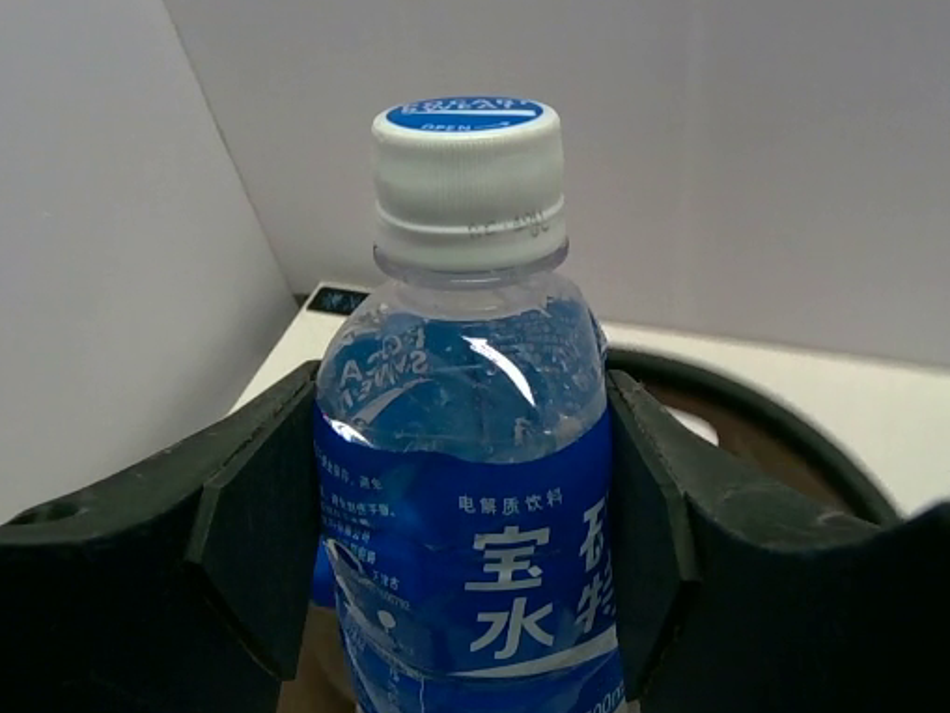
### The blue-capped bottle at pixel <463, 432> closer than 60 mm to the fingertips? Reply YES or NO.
YES

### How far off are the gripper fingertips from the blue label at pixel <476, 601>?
Distance is 4.7 cm.

